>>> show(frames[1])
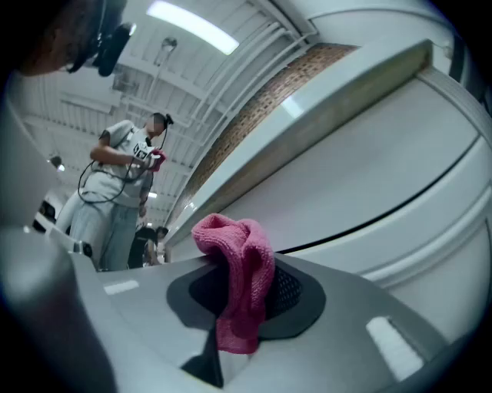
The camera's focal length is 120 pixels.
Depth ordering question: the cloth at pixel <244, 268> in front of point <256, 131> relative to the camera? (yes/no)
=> Yes.
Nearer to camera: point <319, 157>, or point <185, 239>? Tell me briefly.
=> Should be point <319, 157>.
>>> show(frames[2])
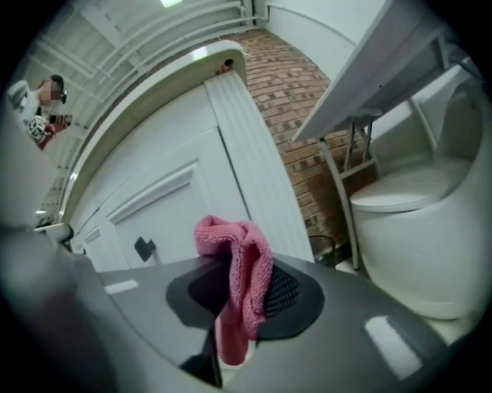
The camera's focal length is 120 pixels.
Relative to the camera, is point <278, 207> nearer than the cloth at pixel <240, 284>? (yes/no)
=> No.
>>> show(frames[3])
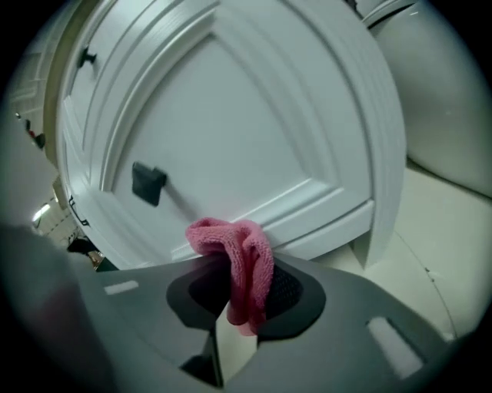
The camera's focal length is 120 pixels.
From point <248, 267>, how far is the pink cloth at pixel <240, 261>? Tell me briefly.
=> Around 1.0 centimetres.
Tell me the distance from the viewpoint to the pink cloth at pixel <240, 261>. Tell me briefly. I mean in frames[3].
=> I'd say 7.7 centimetres.
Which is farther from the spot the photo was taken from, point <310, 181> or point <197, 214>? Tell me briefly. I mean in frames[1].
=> The farther one is point <197, 214>.
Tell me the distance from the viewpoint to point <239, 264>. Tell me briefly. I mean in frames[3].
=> Close to 7.7 centimetres.
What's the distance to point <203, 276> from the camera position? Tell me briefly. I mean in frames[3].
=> I'd estimate 5.9 centimetres.
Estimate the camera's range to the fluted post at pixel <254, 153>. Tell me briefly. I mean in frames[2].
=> 11.6 centimetres or so.
